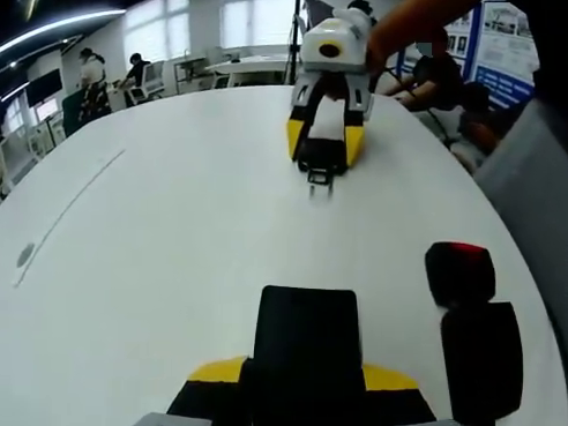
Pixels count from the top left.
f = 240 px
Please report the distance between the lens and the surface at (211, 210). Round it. That's 23 cm.
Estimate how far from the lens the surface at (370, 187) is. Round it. 25 cm from the camera.
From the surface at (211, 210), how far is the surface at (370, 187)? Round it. Estimated: 16 cm.
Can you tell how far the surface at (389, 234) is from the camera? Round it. Close to 20 cm.
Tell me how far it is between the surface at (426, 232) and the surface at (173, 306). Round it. About 22 cm.
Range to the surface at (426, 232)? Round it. The camera is 20 cm from the surface at (426, 232).
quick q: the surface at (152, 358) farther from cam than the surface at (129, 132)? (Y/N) N
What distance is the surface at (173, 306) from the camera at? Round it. Estimated at 15 cm.
